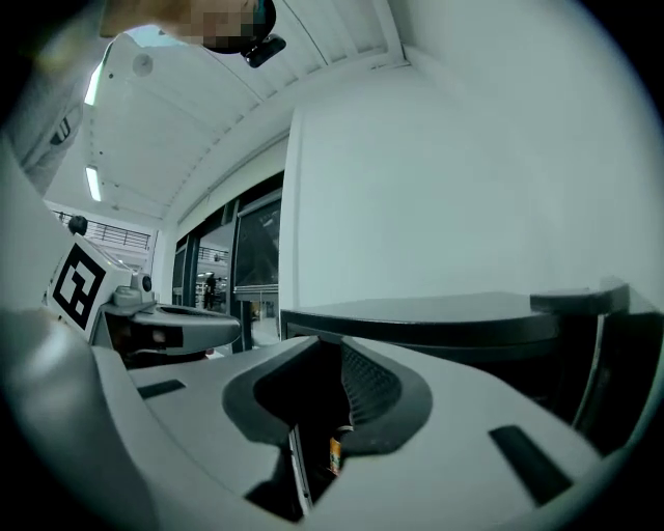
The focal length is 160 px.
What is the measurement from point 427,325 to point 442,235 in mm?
493

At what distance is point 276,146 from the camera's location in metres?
1.299

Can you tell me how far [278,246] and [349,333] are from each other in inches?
43.69

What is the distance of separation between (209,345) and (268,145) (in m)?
1.888

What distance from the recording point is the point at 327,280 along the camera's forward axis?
65.5 centimetres

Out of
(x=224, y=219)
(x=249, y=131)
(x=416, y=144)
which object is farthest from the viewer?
(x=224, y=219)

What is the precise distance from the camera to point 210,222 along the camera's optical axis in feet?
6.474

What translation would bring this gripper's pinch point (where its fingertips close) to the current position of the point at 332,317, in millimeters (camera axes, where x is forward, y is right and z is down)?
(62, 5, 9)

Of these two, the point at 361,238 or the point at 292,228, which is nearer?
the point at 361,238

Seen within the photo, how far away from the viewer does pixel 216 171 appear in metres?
1.638

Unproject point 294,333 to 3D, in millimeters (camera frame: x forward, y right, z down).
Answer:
(218, -60, 106)

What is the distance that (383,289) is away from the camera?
55.1 cm

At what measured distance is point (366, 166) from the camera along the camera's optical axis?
649 mm

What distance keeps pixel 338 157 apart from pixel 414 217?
506 millimetres

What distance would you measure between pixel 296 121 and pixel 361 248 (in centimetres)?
113.3

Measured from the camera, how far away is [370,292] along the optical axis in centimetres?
56.9

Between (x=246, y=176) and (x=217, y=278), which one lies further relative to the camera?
(x=217, y=278)

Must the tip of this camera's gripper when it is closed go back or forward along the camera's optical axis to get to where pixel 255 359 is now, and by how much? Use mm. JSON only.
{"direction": "back", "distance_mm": 42}

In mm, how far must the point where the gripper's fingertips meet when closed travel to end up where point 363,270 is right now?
502

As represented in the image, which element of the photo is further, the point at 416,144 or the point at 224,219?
the point at 224,219

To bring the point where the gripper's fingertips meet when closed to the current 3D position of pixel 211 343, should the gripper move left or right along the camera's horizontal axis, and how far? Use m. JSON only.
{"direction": "left", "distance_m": 0.103}

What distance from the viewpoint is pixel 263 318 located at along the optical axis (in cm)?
122.2

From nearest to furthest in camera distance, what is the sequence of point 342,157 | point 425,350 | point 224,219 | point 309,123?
point 425,350 → point 342,157 → point 309,123 → point 224,219

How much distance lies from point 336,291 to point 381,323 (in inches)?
19.57

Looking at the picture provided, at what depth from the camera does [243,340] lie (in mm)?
1301

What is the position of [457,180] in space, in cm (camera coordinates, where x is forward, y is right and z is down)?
(47.4, 47.1, -31.3)

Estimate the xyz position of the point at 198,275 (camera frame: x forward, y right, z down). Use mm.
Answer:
(2135, -2270, 221)
